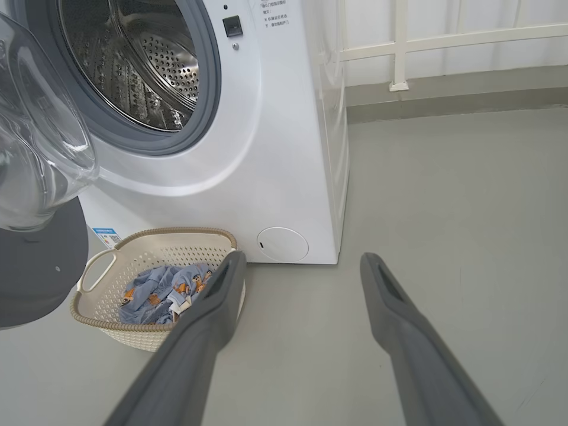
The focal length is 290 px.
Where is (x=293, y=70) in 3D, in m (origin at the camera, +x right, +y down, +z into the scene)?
(0.012, -0.180, 0.372)

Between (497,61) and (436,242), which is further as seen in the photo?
(497,61)

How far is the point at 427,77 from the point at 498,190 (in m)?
0.696

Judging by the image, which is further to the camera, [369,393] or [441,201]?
[441,201]

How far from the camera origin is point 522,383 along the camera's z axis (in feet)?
1.268

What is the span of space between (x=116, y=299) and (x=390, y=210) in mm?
624

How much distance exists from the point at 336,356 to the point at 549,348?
1.018 ft

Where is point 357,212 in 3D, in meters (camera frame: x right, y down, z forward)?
(0.181, -0.002, 0.732)

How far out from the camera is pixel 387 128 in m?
1.047

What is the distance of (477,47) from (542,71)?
24.7 cm

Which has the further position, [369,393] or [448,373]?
[369,393]

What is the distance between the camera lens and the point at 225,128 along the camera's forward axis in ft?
1.535

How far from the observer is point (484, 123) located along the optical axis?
3.078 feet

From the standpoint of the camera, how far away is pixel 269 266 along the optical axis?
0.657m

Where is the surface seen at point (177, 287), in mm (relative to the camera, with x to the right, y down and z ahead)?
(-202, 142, 574)

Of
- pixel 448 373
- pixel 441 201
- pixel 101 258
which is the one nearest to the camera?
pixel 448 373

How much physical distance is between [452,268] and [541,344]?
0.173m

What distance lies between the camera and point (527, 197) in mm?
645

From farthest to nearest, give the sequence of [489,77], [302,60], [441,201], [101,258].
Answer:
[489,77] → [441,201] → [101,258] → [302,60]

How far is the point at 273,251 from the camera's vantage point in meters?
0.611

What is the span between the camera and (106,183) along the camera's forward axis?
584 mm

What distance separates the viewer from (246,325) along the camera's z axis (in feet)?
1.830

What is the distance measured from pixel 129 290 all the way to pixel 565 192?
37.65 inches
